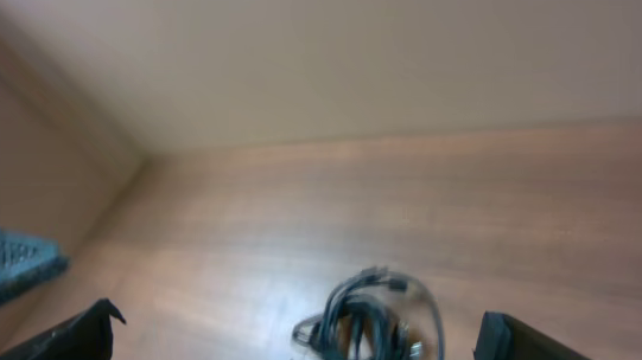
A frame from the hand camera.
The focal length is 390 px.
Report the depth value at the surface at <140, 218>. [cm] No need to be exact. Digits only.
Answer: 86
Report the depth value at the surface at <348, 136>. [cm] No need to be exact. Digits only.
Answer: 70
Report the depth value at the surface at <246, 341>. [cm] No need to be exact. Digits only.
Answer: 52
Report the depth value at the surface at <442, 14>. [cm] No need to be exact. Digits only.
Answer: 47
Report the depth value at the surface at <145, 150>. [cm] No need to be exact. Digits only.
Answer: 106
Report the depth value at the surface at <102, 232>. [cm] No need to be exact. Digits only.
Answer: 90
